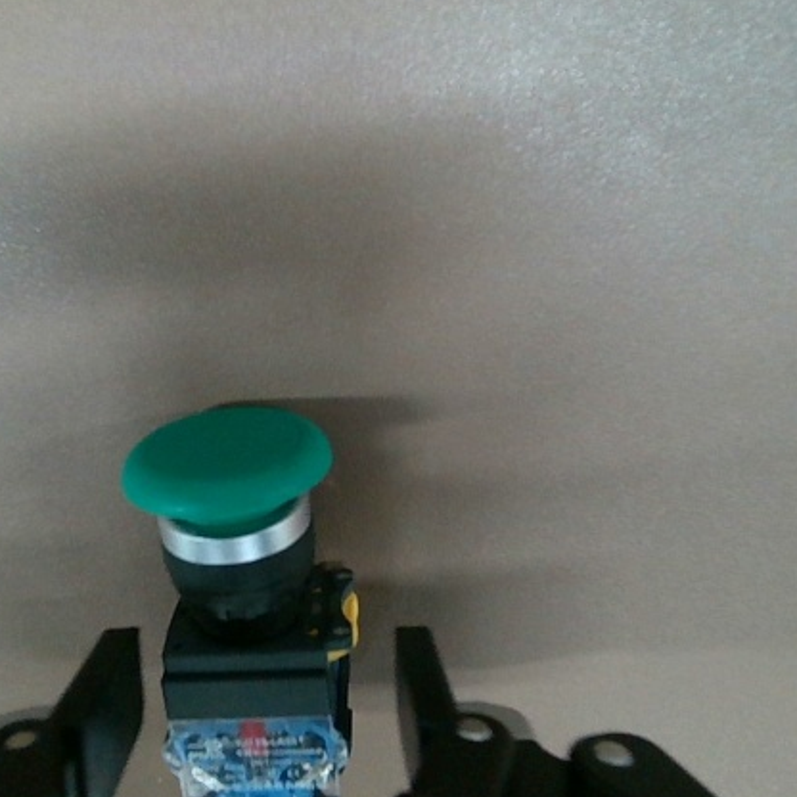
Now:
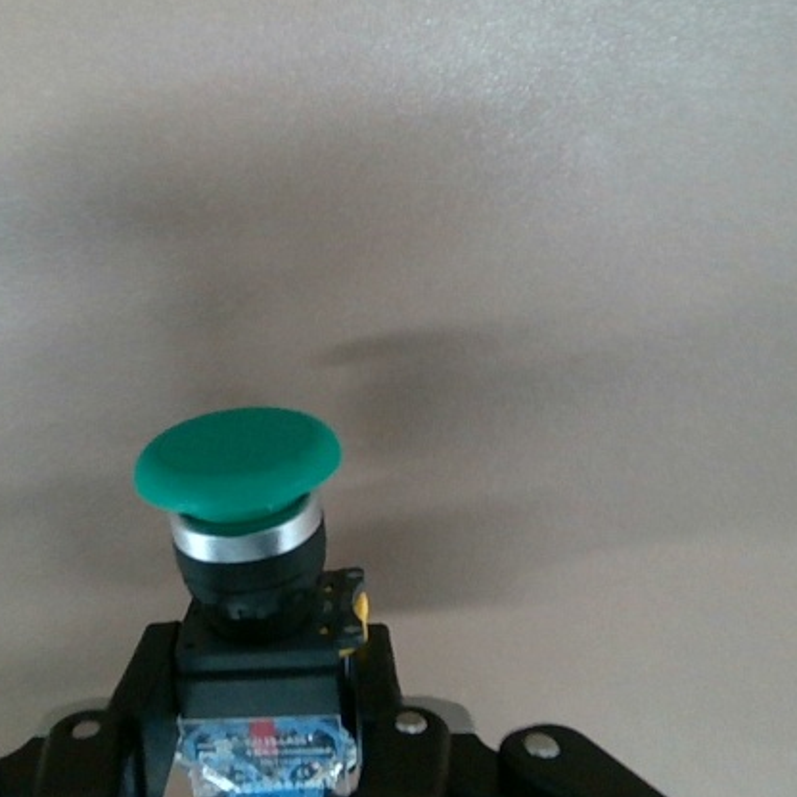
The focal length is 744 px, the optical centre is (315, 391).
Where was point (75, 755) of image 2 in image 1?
on the gripper
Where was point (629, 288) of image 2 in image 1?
[665, 325]
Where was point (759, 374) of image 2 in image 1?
out of view
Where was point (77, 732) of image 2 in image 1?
on the gripper
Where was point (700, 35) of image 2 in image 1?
[775, 27]
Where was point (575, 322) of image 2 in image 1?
[599, 361]
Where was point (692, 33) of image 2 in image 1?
[766, 24]
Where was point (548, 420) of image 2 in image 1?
[557, 474]
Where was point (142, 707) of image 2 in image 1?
on the gripper
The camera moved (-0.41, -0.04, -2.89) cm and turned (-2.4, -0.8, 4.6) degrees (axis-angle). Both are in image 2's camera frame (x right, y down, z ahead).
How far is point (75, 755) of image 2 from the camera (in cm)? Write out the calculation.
Match in image 1: it moves with the camera, so can't triangulate
Depth by eye ~ 10.9 cm
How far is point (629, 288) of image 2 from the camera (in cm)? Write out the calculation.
Match in image 1: (665, 325)
Lens distortion: small
Without the rotation = (665, 325) rotated by (2.4, 0.8, -4.6) degrees = (672, 264)
Shift in x = 672 - 629 = 43 px
Pixels from centre = 672 - 315 = 357 px
Depth = (focal length * move right - pixels from centre * move ahead) / shift = (744 * (-0.41) - 357 * (-2.89)) / 43 = (-305.04 - (-1031.73)) / 43 = 726.69 / 43 = 16.9 cm
